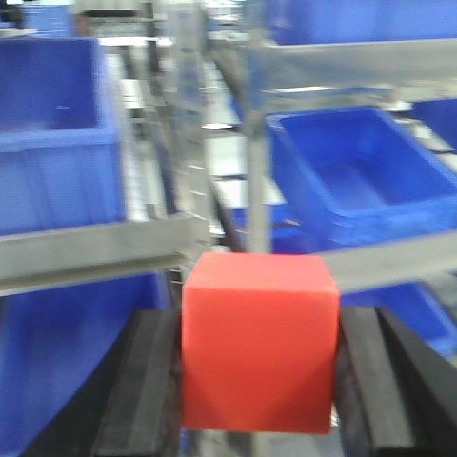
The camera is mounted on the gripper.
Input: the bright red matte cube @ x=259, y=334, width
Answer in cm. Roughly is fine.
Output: Roughly 3 cm.
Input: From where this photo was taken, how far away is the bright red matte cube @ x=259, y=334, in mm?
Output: About 99 mm from the camera.
